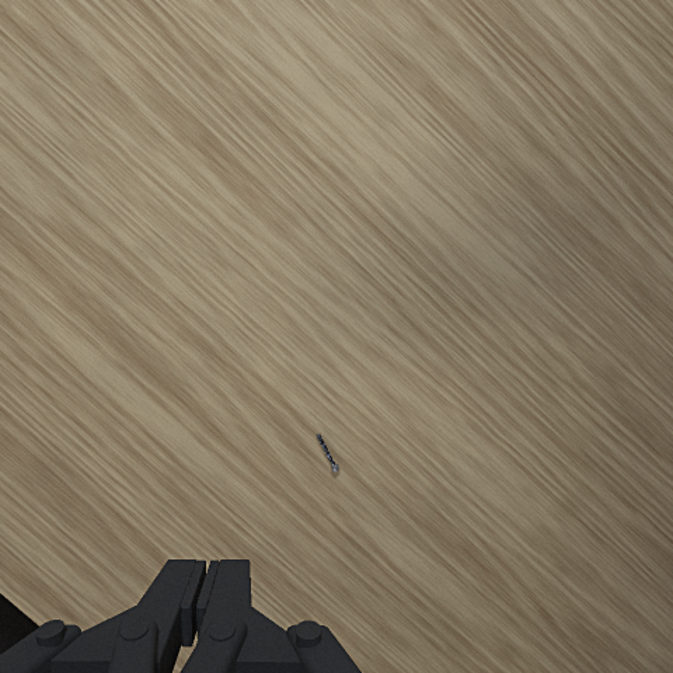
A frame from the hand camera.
How far apart are the jaw tips and the bolt at (328, 454) (cm)? Leave out the unit.
Answer:
19.4
How far apart sideways are the gripper tips and the point at (41, 505), and in what direction (cm)? Leave out the unit. Count right as positive.
Answer:
-15.0
Is the point at (582, 499) rightward of where the gripper currently is?
Answer:
Yes.
Project the fingertip-to-point at (41, 505) vector onto the approach axis: how long is it (cm)? Leave out the unit.
Answer:
18.7
